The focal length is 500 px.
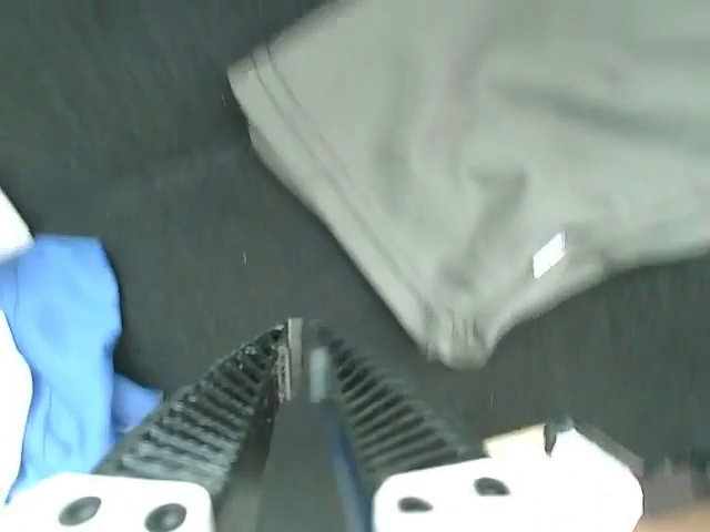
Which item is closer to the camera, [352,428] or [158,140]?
[352,428]

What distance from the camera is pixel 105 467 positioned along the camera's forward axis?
80 mm

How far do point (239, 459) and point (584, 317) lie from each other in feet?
0.739

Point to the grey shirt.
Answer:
(499, 166)

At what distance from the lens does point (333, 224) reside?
258 millimetres

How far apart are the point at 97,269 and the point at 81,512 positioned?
224 mm

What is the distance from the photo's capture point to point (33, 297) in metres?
0.266

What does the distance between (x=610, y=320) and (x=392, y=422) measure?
21.1cm

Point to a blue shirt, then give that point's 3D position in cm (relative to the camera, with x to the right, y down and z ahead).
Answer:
(61, 333), at (-14.9, 3.9, 26.9)

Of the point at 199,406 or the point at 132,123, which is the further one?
the point at 132,123

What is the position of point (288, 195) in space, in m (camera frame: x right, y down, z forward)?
(-0.027, -0.032, 0.255)

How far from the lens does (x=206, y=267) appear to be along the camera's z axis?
10.47 inches

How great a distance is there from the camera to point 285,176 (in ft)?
0.828

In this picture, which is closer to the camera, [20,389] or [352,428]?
[352,428]

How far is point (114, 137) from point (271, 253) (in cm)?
9.4

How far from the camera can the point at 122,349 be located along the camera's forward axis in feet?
0.944

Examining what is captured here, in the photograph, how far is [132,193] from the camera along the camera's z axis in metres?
0.255

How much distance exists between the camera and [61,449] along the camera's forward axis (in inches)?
10.79

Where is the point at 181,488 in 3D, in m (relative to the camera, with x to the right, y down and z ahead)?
(-0.023, 0.033, 0.073)

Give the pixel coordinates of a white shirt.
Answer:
(11, 410)
